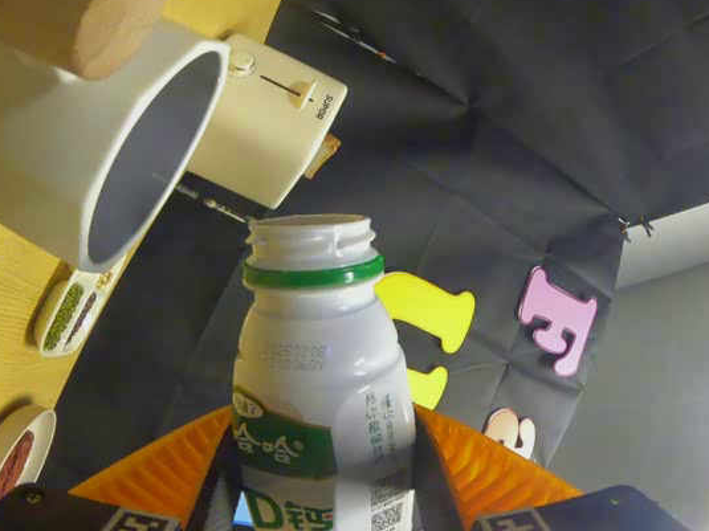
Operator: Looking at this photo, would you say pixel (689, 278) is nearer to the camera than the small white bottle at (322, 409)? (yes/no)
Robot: No.
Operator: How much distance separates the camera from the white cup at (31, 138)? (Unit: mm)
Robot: Approx. 67 mm.
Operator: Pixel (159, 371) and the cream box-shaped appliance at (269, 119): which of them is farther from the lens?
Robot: Pixel (159, 371).
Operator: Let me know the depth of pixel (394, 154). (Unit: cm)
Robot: Approx. 88.8 cm.
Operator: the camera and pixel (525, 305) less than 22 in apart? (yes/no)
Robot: No.
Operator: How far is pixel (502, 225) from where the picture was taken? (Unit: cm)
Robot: Approx. 98.3 cm.
